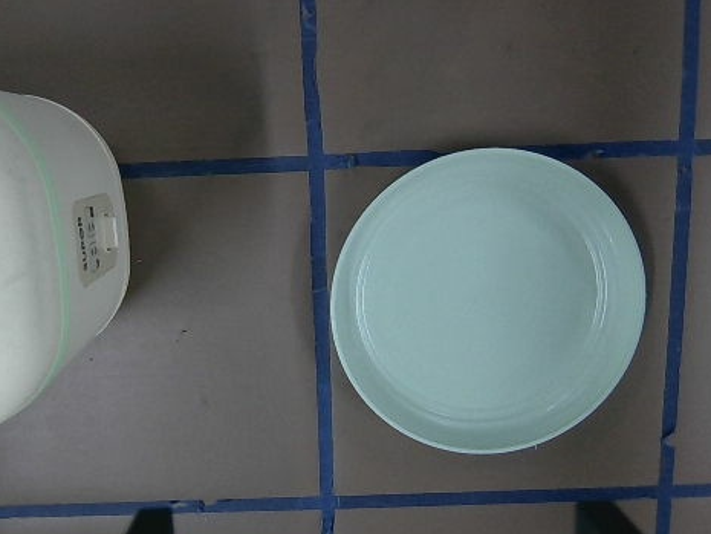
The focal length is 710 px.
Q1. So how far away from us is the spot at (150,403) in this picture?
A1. 19.3 in

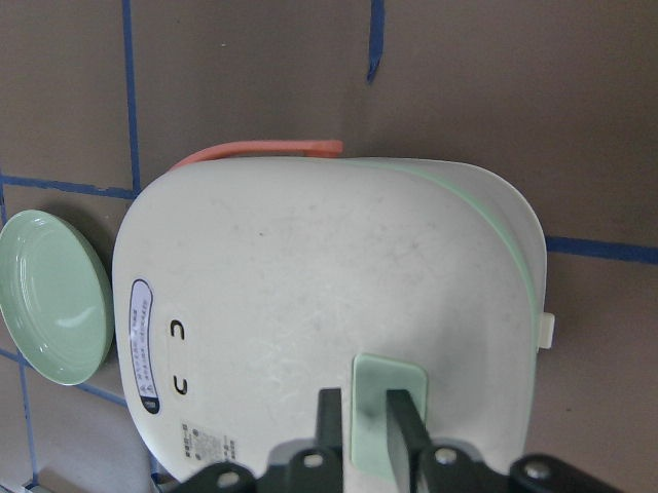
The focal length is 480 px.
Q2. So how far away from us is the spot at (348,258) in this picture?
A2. 6.2 in

